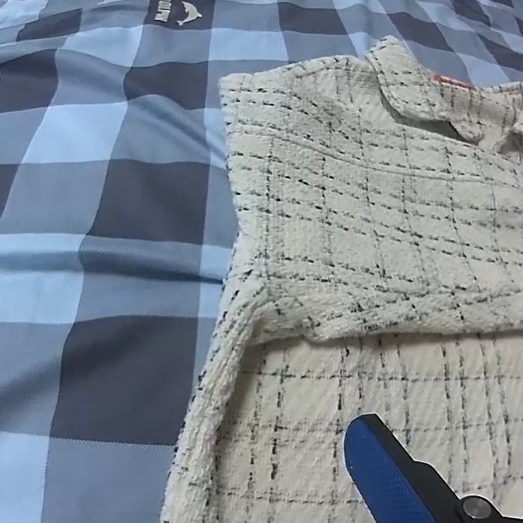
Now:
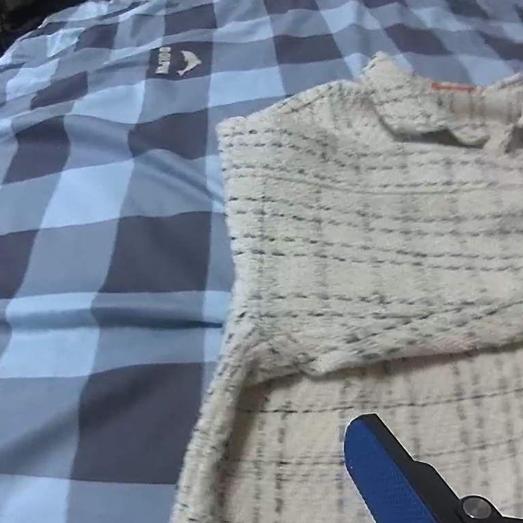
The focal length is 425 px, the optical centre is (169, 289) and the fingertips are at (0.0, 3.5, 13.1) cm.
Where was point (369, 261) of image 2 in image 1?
[371, 234]
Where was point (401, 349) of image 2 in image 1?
[400, 323]
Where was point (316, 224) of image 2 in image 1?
[320, 190]
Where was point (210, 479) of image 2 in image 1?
[211, 442]
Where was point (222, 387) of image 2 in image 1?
[228, 345]
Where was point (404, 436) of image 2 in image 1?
[397, 411]
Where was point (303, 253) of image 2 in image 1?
[308, 217]
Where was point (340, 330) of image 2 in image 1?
[345, 298]
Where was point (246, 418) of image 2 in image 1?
[244, 379]
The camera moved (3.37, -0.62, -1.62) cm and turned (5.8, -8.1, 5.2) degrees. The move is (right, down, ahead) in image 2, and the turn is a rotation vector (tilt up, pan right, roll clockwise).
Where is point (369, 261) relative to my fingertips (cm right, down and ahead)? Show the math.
In image 1: (371, 234)
Lens distortion: noticeable, but triangulation still works here
Corrected for the turn = (371, 234) rotated by (-5.8, 8.1, -5.2) degrees = (443, 252)
Disparity in x = 443 - 369 = 74 px
Pixels from centre = 443 - 169 = 274 px
Depth = (focal length × move right - pixels from centre × move ahead) / disparity = (425 × 3.37 - 274 × (-1.62)) / 74 = (1432.25 - (-443.88)) / 74 = 1876.13 / 74 = 25.4 cm
Right of the camera ≈ 13.1 cm
Down from the camera ≈ -1.8 cm
From the fingertips = (right, down, depth) - fingertips = (13.1, -1.8, 25.4) - (0.0, 3.5, 13.1) = (13.1, -5.3, 12.3) cm
Would the fingertips close on that exact spot? no
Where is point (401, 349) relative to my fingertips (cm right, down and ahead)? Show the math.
In image 1: (400, 323)
Lens distortion: noticeable, but triangulation still works here
Corrected for the turn = (400, 323) rotated by (-5.8, 8.1, -5.2) degrees = (493, 346)
Disparity in x = 493 - 401 = 92 px
Pixels from centre = 493 - 169 = 324 px
Depth = (focal length × move right - pixels from centre × move ahead) / disparity = (425 × 3.37 - 324 × (-1.62)) / 92 = (1432.25 - (-524.88)) / 92 = 1957.13 / 92 = 21.3 cm
Right of the camera ≈ 13.1 cm
Down from the camera ≈ 3.4 cm
From the fingertips = (right, down, depth) - fingertips = (13.1, 3.4, 21.3) - (0.0, 3.5, 13.1) = (13.1, -0.1, 8.2) cm
Would the fingertips close on that exact spot? no
